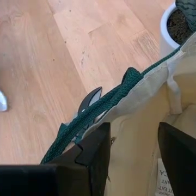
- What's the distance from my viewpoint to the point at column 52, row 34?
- 36.3 centimeters
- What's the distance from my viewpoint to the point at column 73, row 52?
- 32.8 centimeters
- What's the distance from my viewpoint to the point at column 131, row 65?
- 27.9 centimeters
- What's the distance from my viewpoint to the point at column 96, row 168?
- 6.8 centimeters
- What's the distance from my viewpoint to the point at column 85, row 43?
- 32.7 centimeters
